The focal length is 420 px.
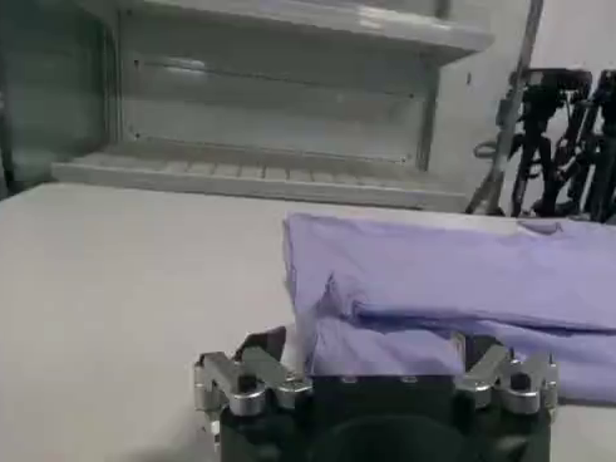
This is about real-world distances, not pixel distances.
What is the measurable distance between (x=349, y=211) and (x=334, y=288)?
264 mm

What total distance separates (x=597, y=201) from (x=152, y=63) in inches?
52.32

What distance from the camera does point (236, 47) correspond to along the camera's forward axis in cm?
117.6

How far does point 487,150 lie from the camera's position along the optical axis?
50.07 inches

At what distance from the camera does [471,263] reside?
40.4 cm

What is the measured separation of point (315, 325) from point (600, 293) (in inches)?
11.09

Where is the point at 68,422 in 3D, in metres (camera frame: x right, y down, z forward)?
(-0.106, 0.085, 0.192)

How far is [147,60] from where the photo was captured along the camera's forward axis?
1173 mm

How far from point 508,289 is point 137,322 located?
29.8 centimetres

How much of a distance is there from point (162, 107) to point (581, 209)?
126.2 cm

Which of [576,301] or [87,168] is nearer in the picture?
[576,301]

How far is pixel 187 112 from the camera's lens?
122.0 cm

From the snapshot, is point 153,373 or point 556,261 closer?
point 153,373

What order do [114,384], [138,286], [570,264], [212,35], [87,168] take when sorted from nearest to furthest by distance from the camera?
[114,384] < [138,286] < [570,264] < [87,168] < [212,35]

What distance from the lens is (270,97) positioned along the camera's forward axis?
4.010 feet

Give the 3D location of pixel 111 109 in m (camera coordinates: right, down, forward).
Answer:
(-0.538, -0.333, 1.194)

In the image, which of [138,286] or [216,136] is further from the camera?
[216,136]

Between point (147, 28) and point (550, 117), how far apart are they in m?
1.111

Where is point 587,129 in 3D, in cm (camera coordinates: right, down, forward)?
(76.4, -27.6, 106.1)

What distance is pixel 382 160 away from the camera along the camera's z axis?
129.7 centimetres

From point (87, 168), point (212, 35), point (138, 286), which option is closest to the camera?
point (138, 286)

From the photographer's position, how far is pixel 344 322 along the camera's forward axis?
27.3 cm

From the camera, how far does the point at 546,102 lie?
104.6cm
